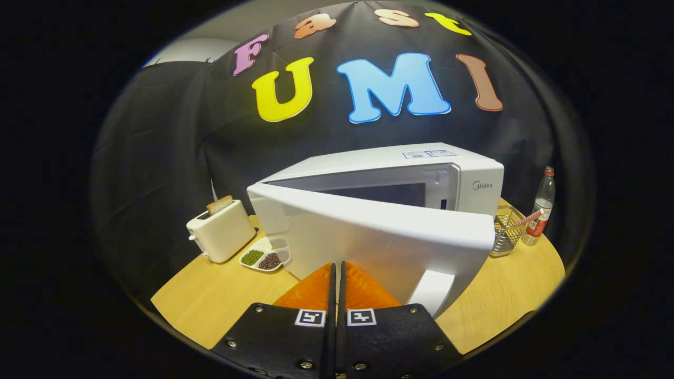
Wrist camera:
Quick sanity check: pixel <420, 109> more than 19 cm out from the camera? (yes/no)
Yes.
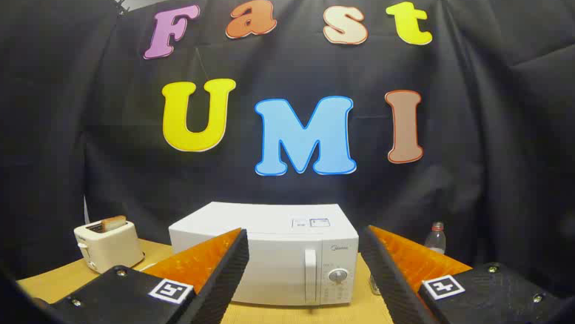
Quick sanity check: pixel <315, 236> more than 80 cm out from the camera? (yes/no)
No.
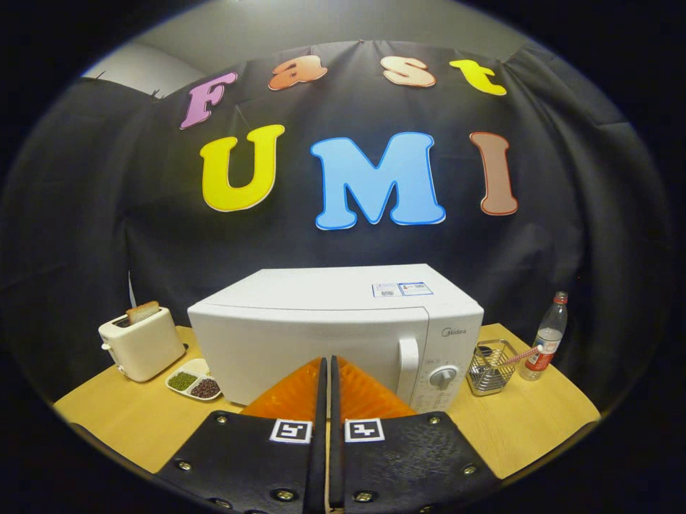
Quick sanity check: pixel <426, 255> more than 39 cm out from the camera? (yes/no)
Yes.
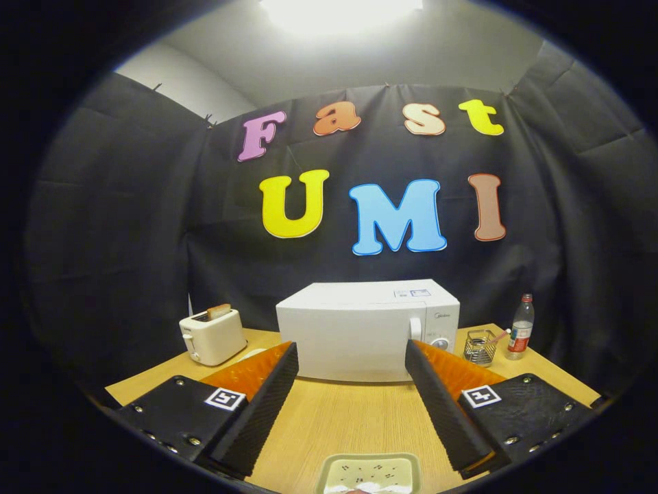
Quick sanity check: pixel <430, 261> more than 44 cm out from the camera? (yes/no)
Yes.
